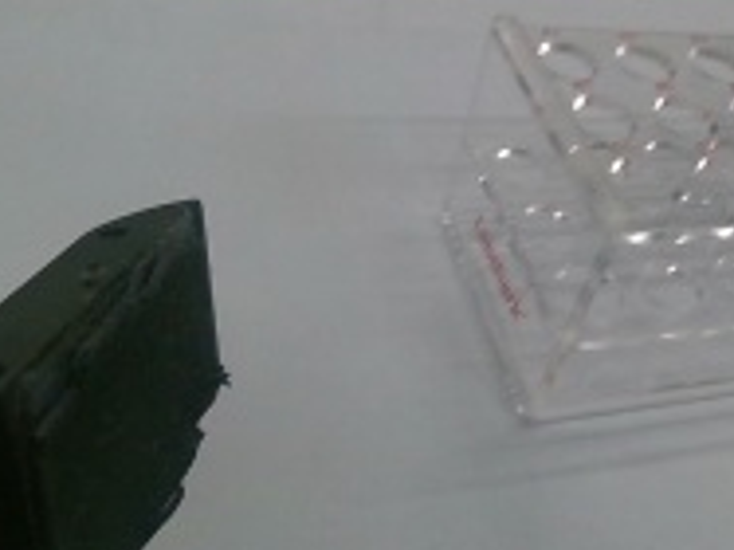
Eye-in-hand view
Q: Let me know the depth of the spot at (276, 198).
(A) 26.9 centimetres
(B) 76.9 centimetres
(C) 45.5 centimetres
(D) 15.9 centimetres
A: A
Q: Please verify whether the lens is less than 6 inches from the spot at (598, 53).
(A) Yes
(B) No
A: B
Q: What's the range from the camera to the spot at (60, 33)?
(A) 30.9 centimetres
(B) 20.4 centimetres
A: A
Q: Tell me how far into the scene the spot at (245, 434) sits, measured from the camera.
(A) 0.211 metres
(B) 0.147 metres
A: A
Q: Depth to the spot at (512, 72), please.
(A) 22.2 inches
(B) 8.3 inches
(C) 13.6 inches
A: B
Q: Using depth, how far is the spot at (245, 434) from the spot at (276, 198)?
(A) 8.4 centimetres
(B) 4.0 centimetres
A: A
